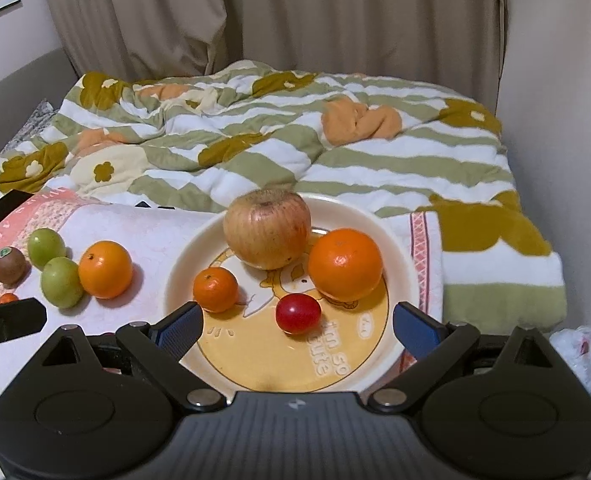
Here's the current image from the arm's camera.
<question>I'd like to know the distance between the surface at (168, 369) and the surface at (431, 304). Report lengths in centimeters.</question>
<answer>roughly 22.0cm</answer>
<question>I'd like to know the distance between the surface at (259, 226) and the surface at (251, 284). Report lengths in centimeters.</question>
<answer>roughly 6.0cm</answer>
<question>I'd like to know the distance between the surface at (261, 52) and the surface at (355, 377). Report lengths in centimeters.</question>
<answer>roughly 138.3cm</answer>
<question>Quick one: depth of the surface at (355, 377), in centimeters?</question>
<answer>roughly 19.3cm</answer>
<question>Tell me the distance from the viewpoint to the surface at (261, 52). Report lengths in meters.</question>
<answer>roughly 1.214m</answer>
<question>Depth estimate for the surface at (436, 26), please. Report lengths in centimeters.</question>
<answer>roughly 95.7cm</answer>
